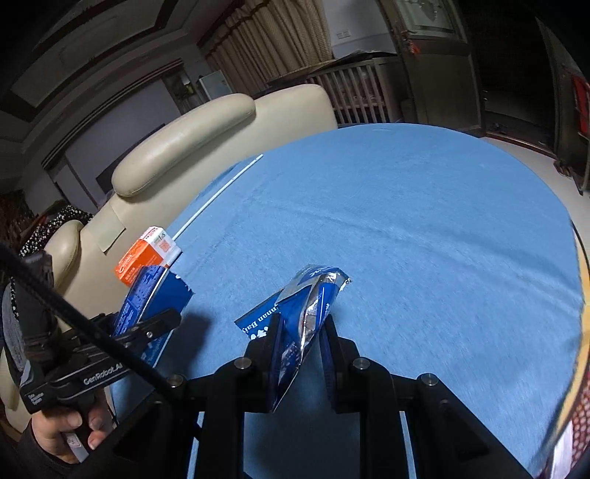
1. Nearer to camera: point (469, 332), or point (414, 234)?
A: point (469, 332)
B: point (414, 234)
A
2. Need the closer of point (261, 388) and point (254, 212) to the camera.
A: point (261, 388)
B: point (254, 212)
A
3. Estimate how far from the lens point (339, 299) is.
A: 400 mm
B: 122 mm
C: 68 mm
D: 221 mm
D
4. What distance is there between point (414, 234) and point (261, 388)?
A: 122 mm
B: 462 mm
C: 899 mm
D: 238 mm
D
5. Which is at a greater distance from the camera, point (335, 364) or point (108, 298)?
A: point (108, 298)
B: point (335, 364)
A
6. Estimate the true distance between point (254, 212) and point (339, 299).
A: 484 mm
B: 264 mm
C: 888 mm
B
